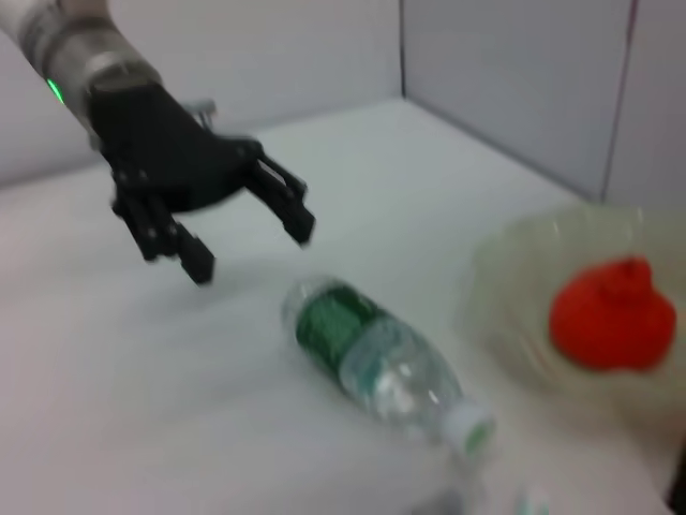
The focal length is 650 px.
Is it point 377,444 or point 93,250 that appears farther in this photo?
point 93,250

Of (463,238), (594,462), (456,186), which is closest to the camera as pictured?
(594,462)

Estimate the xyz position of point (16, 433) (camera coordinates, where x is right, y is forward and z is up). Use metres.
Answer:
(-0.225, 0.443, -0.118)

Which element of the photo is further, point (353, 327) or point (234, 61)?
point (234, 61)

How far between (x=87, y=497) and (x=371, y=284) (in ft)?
0.88

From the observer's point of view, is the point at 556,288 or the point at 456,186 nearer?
the point at 556,288

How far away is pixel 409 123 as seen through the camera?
2.794 ft

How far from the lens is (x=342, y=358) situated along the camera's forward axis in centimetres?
42.4

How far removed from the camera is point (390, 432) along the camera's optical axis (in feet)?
1.37

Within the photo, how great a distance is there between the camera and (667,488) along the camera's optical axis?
37.2cm

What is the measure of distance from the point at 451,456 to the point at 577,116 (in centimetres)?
38.2

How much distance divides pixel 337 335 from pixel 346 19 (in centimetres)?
56.1

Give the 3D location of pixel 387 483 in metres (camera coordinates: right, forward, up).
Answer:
(0.022, 0.387, -0.133)

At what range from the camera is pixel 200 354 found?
49.5cm

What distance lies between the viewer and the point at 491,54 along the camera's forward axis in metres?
0.73

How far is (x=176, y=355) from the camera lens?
49.7cm

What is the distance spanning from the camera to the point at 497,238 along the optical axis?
50.3 centimetres

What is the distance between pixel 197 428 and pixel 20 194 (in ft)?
1.51

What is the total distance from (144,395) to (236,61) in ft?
1.62

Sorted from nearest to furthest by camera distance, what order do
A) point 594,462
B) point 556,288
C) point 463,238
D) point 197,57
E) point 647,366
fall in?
point 594,462
point 647,366
point 556,288
point 463,238
point 197,57

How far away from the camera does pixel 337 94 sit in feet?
2.97

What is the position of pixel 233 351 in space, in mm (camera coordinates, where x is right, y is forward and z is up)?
(-90, 496, -71)

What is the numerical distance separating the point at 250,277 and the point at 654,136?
1.203 ft
